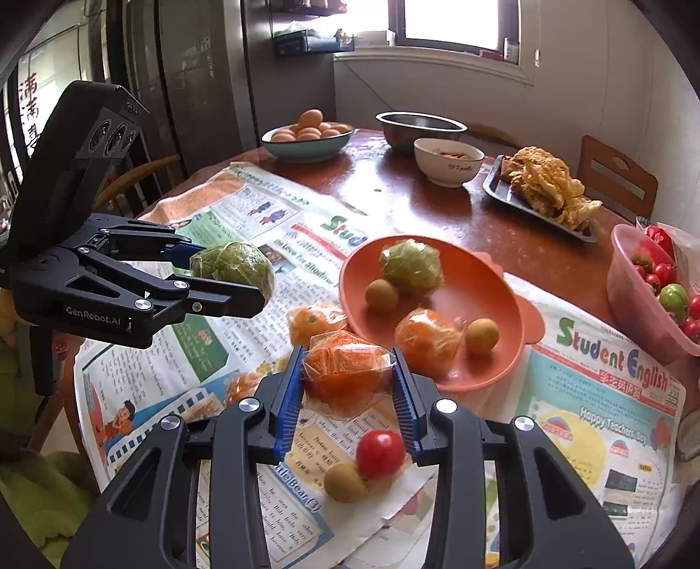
(1) depth of the spot at pixel (134, 401)
In inches, please.
Solution: The spot at pixel (134, 401) sits about 6.1 inches away.
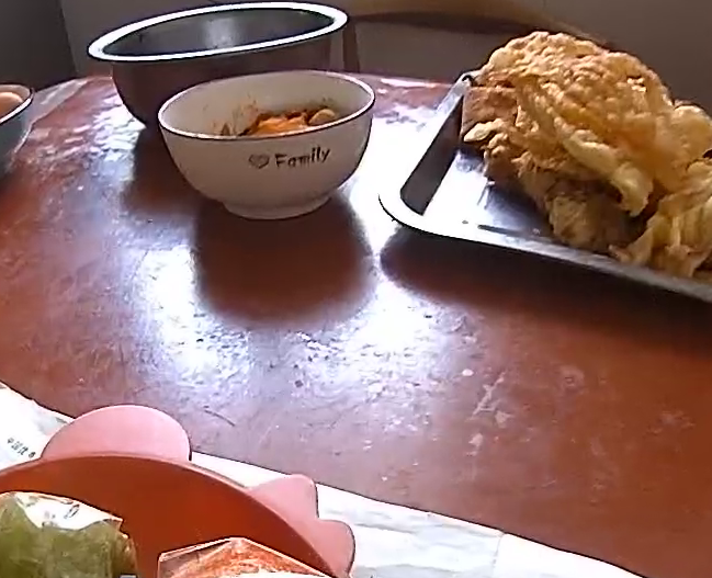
(2) depth of the spot at pixel (88, 33)
In inches, please.
Solution: The spot at pixel (88, 33) sits about 46.0 inches away.
